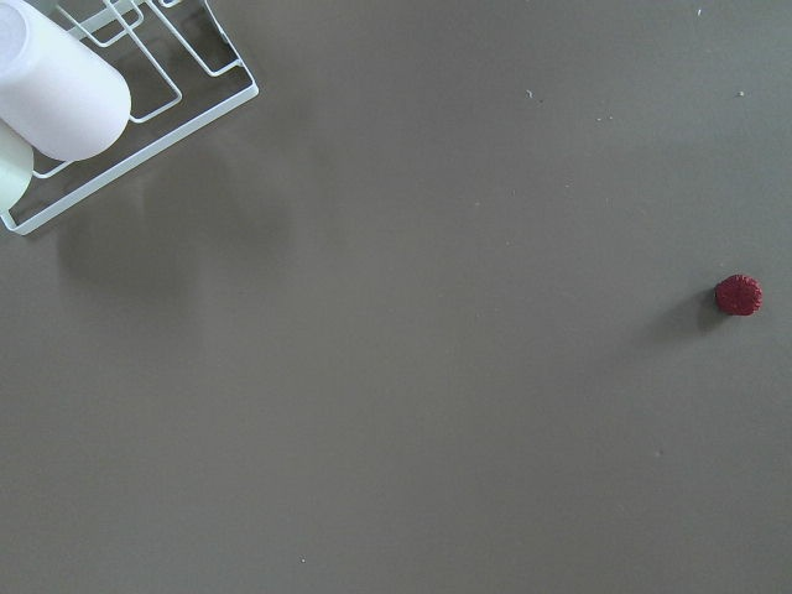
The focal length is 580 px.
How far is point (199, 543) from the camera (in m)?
0.42
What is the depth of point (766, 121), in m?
0.47
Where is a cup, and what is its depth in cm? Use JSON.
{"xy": [67, 102], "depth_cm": 35.2}
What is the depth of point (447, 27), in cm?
48.8
